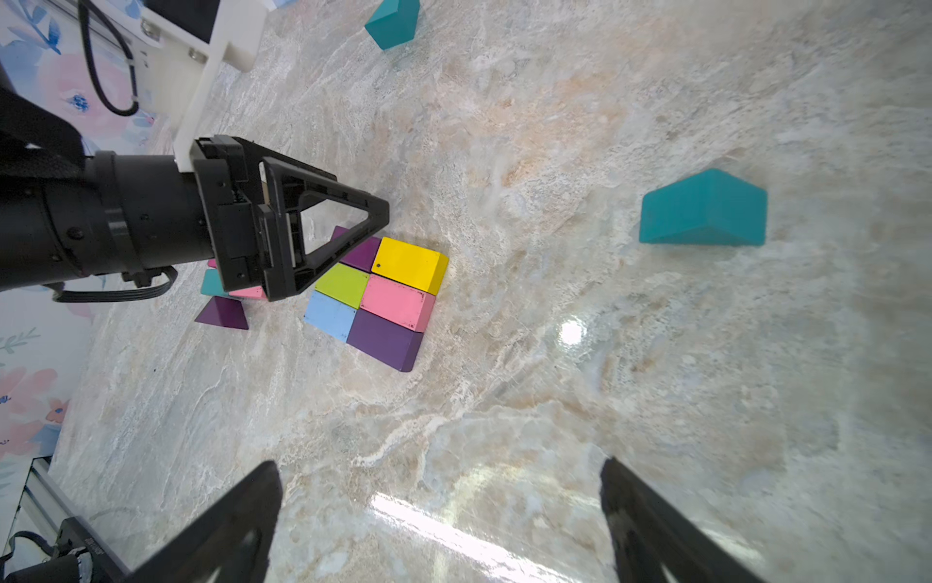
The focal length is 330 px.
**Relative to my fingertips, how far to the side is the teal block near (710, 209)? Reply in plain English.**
Around 13.4 cm right.

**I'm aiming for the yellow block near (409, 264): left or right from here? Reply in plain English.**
Should be left.

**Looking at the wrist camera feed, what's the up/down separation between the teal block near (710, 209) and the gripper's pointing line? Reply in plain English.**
4.8 cm up relative to the gripper axis.

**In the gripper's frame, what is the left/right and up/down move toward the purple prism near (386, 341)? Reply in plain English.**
Move 4.8 cm left and 5.9 cm down.

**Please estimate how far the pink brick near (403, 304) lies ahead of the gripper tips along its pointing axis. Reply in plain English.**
Approximately 16.2 cm.

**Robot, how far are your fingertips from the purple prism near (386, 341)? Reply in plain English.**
Looks like 16.8 cm.

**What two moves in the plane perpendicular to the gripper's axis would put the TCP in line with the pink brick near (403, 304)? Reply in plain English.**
Go 3.5 cm left and 3.5 cm down.

